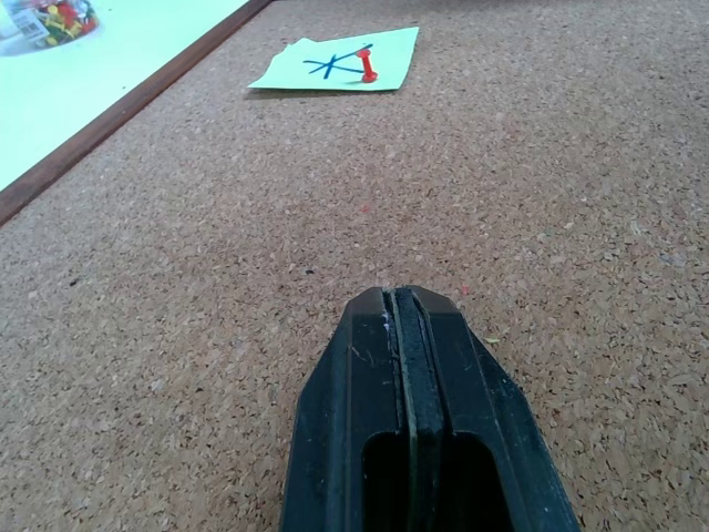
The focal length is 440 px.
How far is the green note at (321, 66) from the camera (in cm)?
22.0
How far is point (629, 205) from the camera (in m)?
0.123
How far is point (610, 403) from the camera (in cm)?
8.9
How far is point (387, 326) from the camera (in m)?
0.080
